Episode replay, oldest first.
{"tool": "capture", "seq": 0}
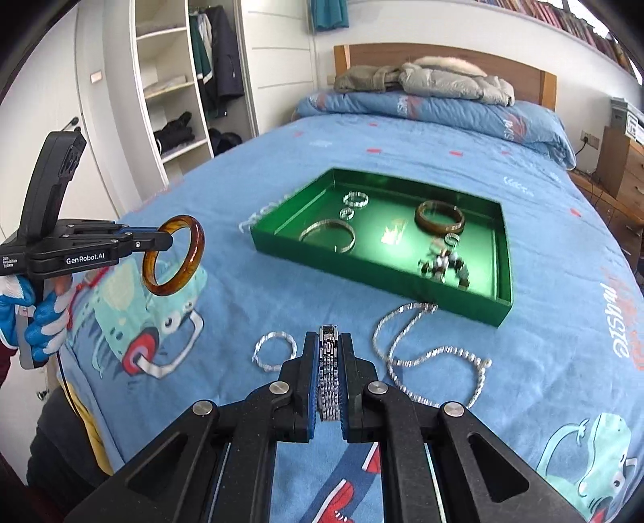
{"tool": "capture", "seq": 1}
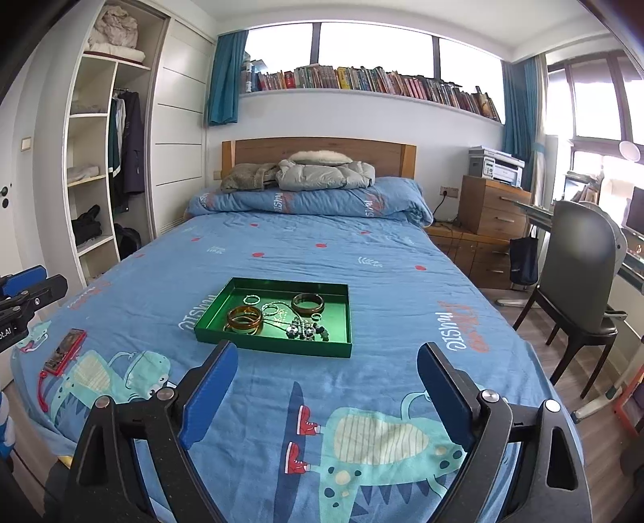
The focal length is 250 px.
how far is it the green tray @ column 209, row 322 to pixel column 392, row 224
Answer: 118.2 cm
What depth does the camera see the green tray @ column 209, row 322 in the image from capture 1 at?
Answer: 47.9 cm
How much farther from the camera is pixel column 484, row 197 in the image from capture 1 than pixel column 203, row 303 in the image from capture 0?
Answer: 119.3 cm
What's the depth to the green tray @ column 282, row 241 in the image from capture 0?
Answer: 27.8 cm
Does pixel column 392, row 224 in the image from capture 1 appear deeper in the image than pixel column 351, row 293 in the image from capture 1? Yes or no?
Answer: yes
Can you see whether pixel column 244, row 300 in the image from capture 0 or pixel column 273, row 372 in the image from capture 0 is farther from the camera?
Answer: pixel column 244, row 300 in the image from capture 0
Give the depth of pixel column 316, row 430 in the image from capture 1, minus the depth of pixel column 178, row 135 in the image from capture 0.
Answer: -74.0 cm
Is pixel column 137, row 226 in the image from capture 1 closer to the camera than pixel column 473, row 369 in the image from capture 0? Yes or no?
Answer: no
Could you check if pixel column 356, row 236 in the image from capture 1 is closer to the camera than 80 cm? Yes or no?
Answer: no
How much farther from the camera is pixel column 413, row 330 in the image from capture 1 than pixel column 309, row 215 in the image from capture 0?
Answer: 14.1 cm
